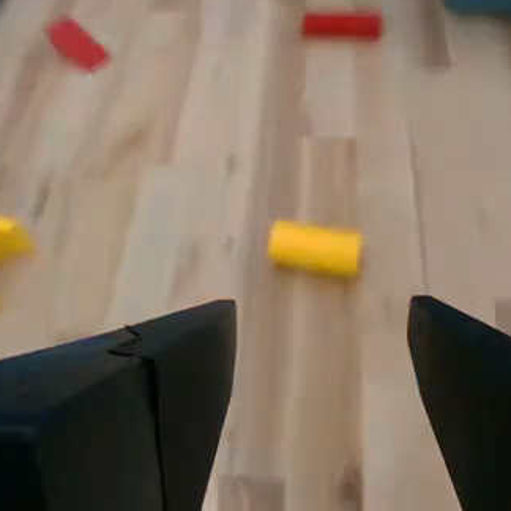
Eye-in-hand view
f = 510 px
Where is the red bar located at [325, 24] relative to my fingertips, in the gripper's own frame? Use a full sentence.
Shift 3.9 cm to the right, 7.6 cm up and 44.1 cm forward.
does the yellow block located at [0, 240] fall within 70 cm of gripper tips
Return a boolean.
True
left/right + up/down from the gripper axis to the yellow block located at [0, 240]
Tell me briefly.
Shift 21.5 cm to the left and 8.0 cm down.
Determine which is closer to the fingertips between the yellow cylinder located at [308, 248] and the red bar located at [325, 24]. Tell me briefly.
The yellow cylinder — that one's closer.
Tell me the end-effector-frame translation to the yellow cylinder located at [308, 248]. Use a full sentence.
Move the gripper 1.3 cm to the right, 7.4 cm down and 22.6 cm forward.
